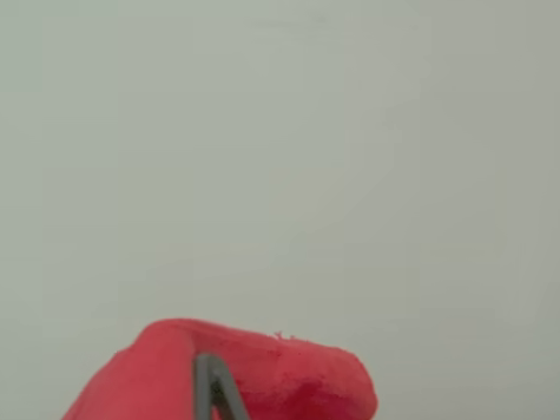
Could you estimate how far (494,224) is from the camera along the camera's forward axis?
0.801 m

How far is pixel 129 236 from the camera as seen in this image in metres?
0.585

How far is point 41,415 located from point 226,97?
0.390 metres

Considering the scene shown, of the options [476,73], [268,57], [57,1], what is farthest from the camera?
[476,73]

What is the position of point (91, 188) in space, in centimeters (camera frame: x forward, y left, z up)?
(56.3, 18.9, 2.2)

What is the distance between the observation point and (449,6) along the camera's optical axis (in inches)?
28.80

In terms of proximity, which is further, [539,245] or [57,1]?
[539,245]

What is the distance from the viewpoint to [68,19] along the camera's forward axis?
54.0 centimetres

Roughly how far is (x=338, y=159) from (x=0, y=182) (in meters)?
0.369

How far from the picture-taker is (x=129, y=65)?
22.43 inches

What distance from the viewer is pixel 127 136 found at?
1.887 ft

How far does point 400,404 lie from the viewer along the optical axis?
2.504 ft

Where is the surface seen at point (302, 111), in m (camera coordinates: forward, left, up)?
(0.658, -0.022, 0.105)

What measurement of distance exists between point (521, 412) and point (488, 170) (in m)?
0.373

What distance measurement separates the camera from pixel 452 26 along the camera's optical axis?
73.6cm

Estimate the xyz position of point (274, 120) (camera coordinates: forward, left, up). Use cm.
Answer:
(64.4, 0.9, 9.4)

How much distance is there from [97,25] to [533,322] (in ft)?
2.300

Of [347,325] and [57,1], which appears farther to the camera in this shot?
[347,325]

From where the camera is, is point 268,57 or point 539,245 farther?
point 539,245

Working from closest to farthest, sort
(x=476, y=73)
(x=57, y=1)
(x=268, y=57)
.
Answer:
1. (x=57, y=1)
2. (x=268, y=57)
3. (x=476, y=73)

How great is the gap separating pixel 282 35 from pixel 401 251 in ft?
0.966

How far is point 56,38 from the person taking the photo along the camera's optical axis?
53.5cm

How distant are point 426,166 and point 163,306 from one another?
361 millimetres
